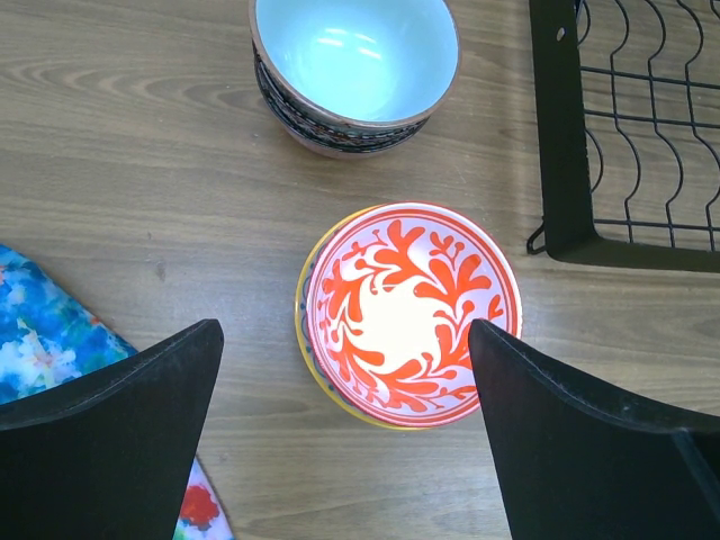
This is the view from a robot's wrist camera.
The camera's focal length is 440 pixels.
Q1. Say the depth of the mint-green bowl at pixel x=354, y=56.
A1. Roughly 27.0 cm.

Q2. How far into the scene is the red-patterned bowl at pixel x=411, y=309, counting from the camera?
A2. It's roughly 27.0 cm from the lens.

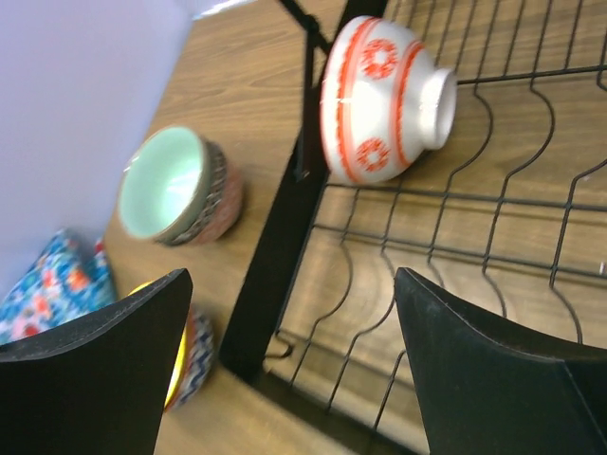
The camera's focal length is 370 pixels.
Q3. Say the depth of the spot at x=440, y=336.
A3. Roughly 9.9 cm.

Q4. How far into the scene is the red-patterned bowl at pixel x=379, y=100, counting from the camera?
A4. It's roughly 21.4 cm from the lens.

